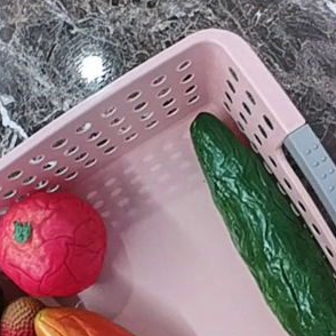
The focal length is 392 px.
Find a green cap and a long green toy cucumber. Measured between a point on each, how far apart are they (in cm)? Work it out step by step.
Green cap: at (22, 231), depth ~ 19.4 cm
Long green toy cucumber: at (274, 244), depth ~ 20.3 cm
Gap in the image plane ~ 13.4 cm
Depth gap = 20.3 - 19.4 = 0.9 cm
Distance = sqrt(gap in the image plane**2 + depth gap**2) = sqrt(13.4**2 + 0.9**2) = 13.4 cm
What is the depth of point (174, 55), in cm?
17.8
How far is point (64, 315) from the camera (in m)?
0.207
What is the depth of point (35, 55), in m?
0.282
